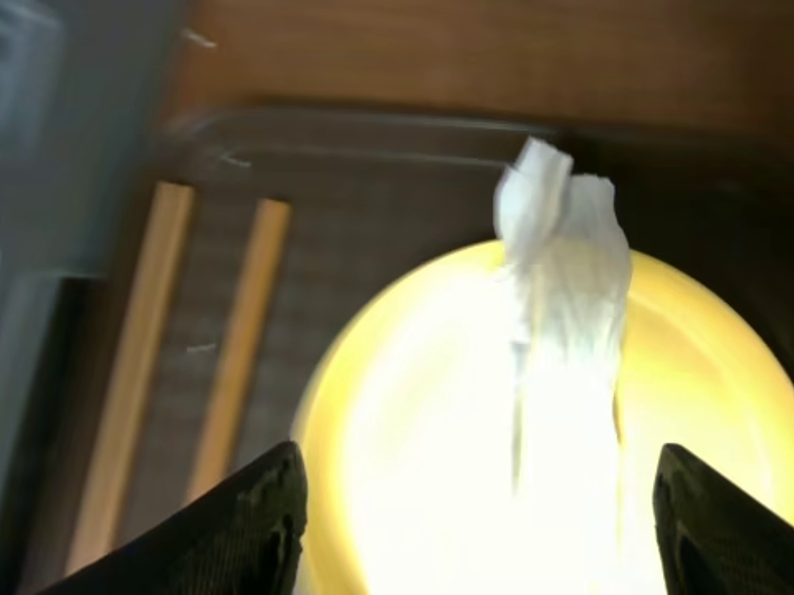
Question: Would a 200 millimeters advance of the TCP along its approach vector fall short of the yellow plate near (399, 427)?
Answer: No

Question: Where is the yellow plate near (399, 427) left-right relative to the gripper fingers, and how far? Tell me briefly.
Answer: Close to 30 millimeters left.

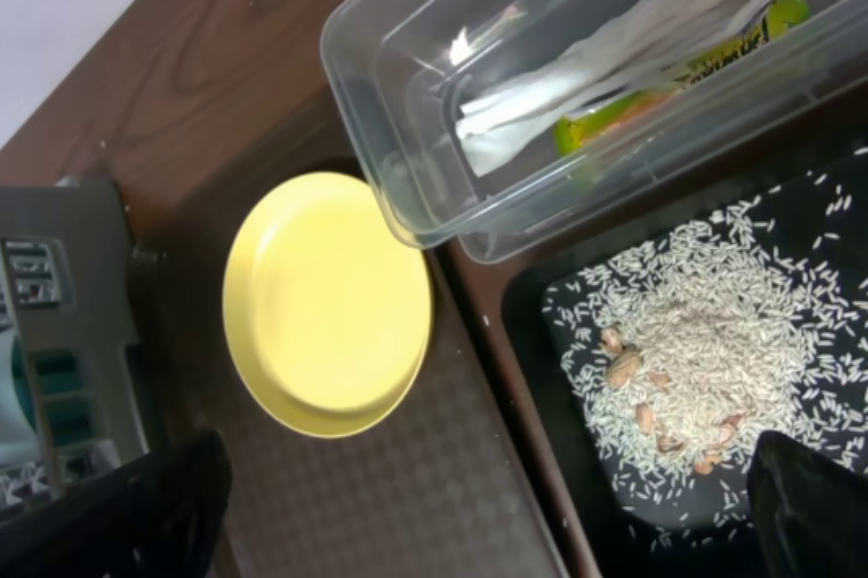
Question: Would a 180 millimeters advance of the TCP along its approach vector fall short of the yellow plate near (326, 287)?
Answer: Yes

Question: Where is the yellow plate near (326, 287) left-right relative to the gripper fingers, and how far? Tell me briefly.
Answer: Close to 116 millimeters left.

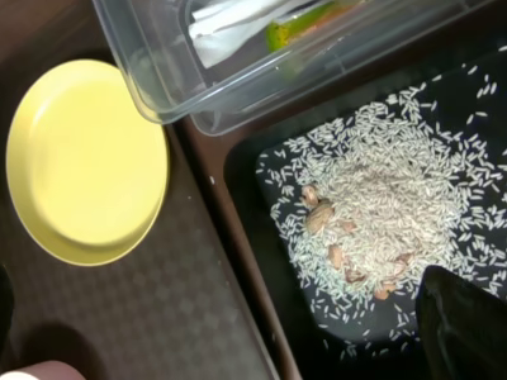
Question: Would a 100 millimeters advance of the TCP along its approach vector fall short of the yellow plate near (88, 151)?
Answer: Yes

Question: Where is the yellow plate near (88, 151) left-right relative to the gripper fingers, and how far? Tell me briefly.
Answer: Close to 116 millimeters left.

